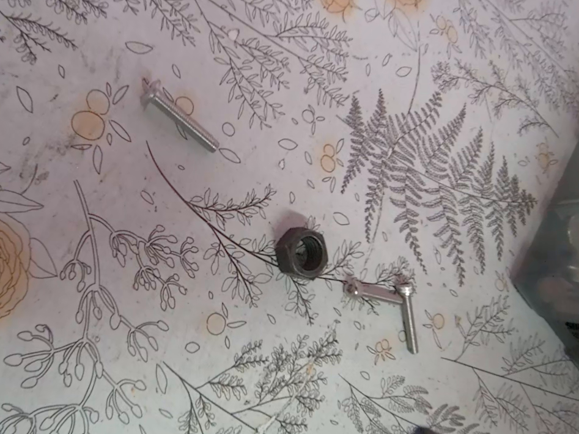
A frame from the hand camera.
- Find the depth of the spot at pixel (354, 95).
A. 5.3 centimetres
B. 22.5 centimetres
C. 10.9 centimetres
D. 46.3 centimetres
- B
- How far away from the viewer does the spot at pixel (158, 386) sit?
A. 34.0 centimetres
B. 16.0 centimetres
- B
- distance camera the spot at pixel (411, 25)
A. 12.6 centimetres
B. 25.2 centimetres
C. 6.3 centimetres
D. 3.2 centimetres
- B
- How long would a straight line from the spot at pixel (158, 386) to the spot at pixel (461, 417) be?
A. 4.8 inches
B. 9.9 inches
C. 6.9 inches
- C
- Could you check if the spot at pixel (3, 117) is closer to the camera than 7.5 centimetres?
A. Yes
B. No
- B
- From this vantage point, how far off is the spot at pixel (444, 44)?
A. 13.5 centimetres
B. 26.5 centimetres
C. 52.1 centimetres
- B
